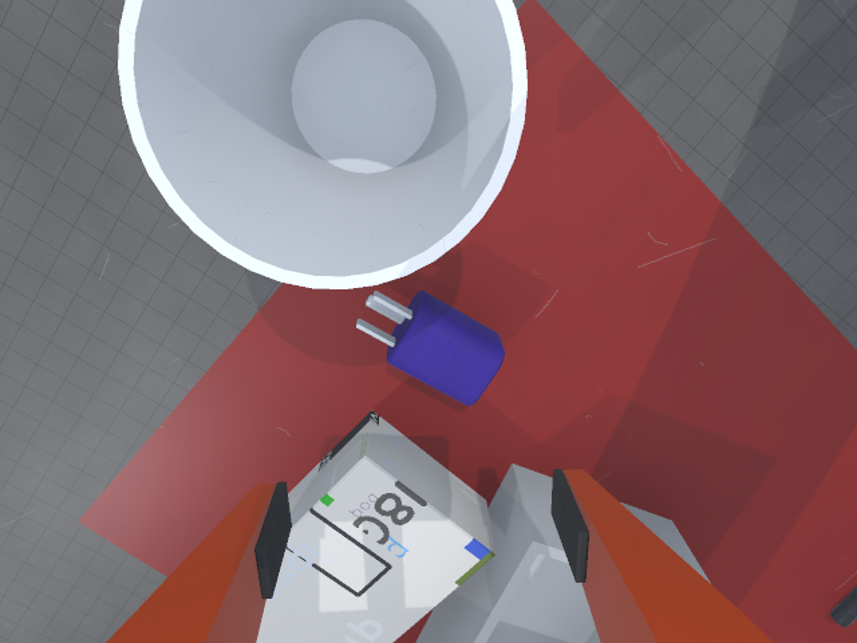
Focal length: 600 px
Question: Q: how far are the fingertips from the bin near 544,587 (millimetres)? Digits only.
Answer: 181

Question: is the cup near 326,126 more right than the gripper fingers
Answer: no

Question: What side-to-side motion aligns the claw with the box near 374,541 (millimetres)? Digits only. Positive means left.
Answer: +17

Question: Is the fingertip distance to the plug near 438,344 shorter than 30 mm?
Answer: no

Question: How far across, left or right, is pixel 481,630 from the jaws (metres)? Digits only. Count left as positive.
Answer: -0.025

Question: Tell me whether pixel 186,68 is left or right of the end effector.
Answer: left

